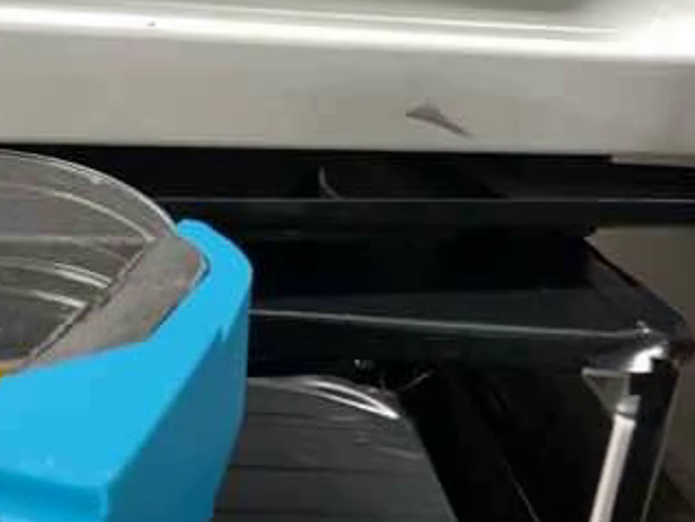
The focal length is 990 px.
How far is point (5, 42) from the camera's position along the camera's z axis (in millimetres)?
241

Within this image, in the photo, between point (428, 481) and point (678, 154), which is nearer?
point (428, 481)

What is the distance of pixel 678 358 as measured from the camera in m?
0.302

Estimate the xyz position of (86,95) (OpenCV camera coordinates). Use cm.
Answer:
(-7.0, -4.4, 25.5)

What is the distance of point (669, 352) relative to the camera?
0.988 feet

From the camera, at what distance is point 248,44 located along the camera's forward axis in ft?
0.876

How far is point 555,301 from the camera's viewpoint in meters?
0.317

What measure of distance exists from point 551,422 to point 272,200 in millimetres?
152

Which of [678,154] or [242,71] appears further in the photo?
[678,154]

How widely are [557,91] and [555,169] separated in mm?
31

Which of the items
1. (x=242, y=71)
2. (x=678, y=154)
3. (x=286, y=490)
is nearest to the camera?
(x=286, y=490)

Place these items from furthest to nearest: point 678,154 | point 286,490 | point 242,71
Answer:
point 678,154, point 242,71, point 286,490

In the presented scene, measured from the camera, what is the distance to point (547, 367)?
0.298 m

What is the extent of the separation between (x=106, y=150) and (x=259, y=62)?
0.166ft

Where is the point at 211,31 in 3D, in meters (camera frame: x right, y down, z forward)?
(-0.037, -0.062, 0.262)

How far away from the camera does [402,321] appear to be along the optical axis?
0.290m

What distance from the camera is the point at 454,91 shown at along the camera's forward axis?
298 mm

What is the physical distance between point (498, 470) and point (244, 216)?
202 millimetres

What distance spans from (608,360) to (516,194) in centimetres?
5.5

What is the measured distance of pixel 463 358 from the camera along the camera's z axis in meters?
0.295

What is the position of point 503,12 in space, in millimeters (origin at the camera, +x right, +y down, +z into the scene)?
(59, -95, 378)

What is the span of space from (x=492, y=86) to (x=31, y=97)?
0.138m
